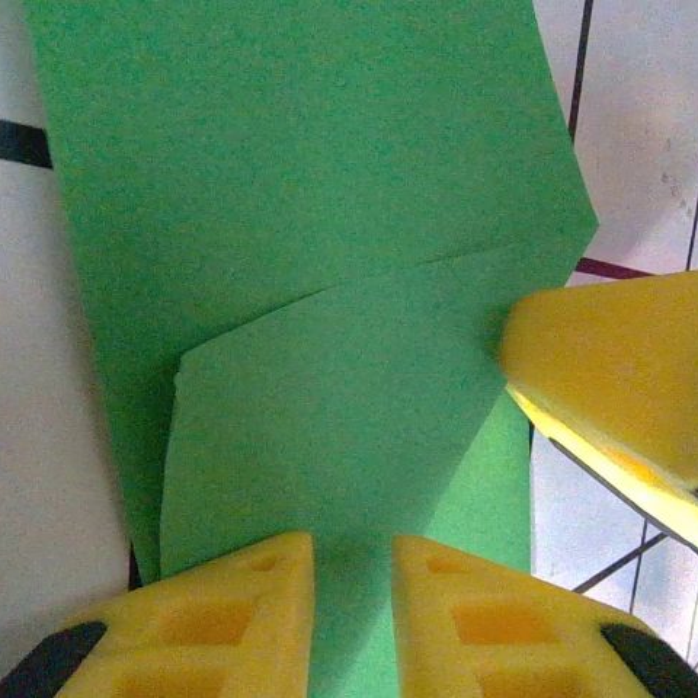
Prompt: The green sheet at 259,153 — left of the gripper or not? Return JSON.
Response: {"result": true}

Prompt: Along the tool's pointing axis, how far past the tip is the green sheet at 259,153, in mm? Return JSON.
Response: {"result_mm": 13}

